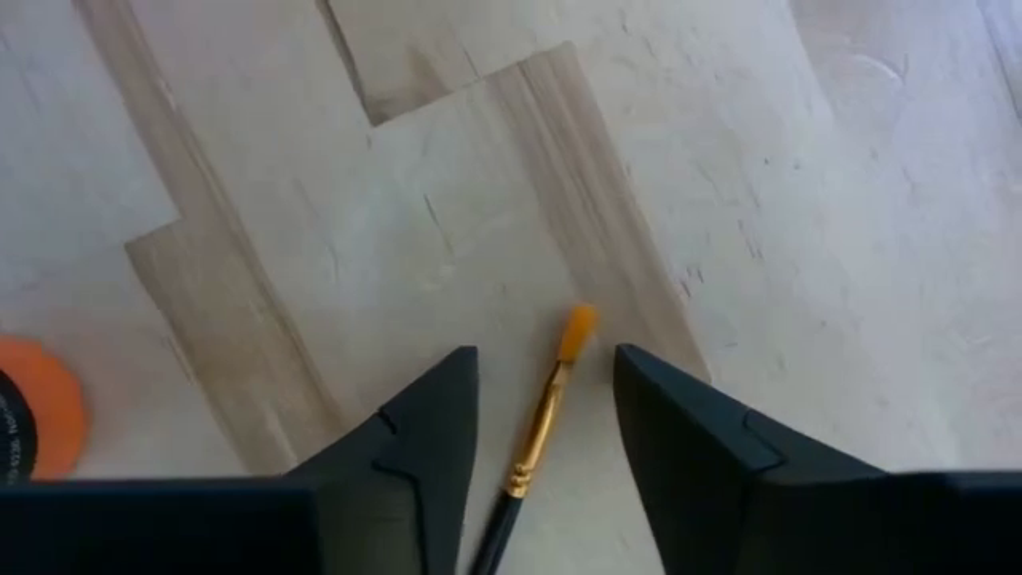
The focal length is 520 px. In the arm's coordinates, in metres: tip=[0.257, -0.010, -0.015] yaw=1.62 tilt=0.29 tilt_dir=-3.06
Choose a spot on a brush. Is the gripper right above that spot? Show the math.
Brush: pixel (543, 411)
Going straight down, the gripper lands at: (558, 370)
Offset right in the picture ~ -0.003 m
Offset up in the picture ~ -0.008 m
Picture right, in the arm's axes = (cos(yaw), sin(yaw)) = (cos(1.62), sin(1.62)) = (-0.049, 0.999)
Picture up, in the arm's axes = (-sin(yaw), cos(yaw)) = (-0.999, -0.049)
Move = offset right * picture right + offset up * picture up = -0.003 * (-0.049, 0.999) + (-0.008) * (-0.999, -0.049) = (0.008, -0.003) m
Target = tip + move = (0.257, -0.010) + (0.008, -0.003) = (0.265, -0.013) m
Length of the move = sqrt(0.008**2 + (-0.003)**2) = 0.009 m
Lined up (within 0.02 m)? 0.009 < 0.02, so yes
